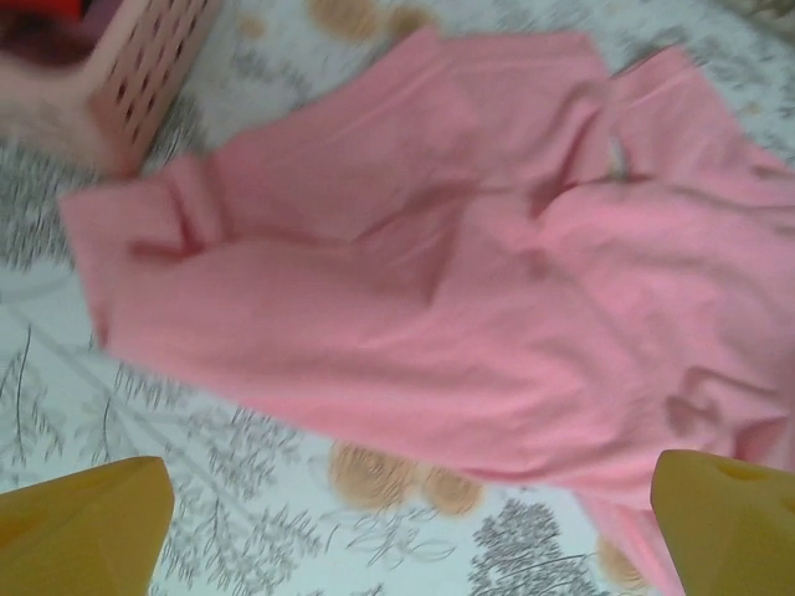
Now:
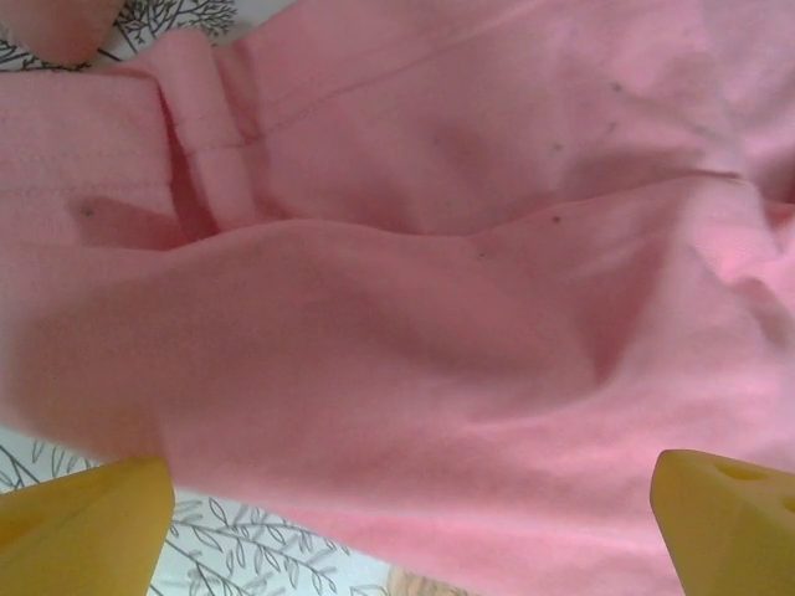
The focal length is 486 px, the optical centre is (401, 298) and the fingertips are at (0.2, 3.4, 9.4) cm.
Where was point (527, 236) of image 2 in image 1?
[383, 238]
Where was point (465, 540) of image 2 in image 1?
[373, 417]
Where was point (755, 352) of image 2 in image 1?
[520, 285]
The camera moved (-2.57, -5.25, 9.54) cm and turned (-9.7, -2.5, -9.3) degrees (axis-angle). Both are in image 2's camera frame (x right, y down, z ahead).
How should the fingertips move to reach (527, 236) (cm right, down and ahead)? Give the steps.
Same point in image 1: (383, 238)
Lens distortion: small
Without the rotation = (383, 238) rotated by (9.7, 2.5, 9.3) degrees = (421, 152)
Parallax in x = 421 − 527 = -106 px
Pixels from centre = 421 − 401 = 20 px
Depth = (focal length × move right − pixels from centre × move ahead) / parallax = (486 × (-2.57) − 20 × 9.54) / (-106) = (-1249.02 − 190.8) / (-106) = -1439.82 / (-106) = 13.6 cm
Right of the camera = (x − centre x) × depth / focal length = (527 − 401) × 13.6 / 486 = 3.5 cm
Down from the camera = (y − centre y) × depth / focal length = (236 − 298) × 13.6 / 486 = -1.7 cm
From the fingertips = (right, down, depth) − fingertips = (3.5, -1.7, 13.6) − (0.2, 3.4, 9.4) = (3.3, -5.1, 4.2) cm
Between the fingers? no
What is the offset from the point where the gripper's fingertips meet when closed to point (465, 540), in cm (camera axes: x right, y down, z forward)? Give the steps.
Same point in image 1: (373, 417)
Lens distortion: small
Without the rotation = (373, 417) rotated by (9.7, 2.5, 9.3) degrees = (383, 328)
Parallax in y = 328 − 540 = -212 px
Pixels from centre = 328 − 298 = 30 px
Depth = (focal length × move down − pixels from centre × move ahead) / parallax = (486 × (-5.25) − 30 × 9.54) / (-212) = (-2551.5 − 286.2) / (-212) = -2837.7 / (-212) = 13.4 cm
Right of the camera = (x − centre x) × depth / focal length = (465 − 401) × 13.4 / 486 = 1.8 cm
Down from the camera = (y − centre y) × depth / focal length = (540 − 298) × 13.4 / 486 = 6.7 cm
From the fingertips = (right, down, depth) − fingertips = (1.8, 6.7, 13.4) − (0.2, 3.4, 9.4) = (1.6, 3.3, 4.0) cm
Between the fingers? no
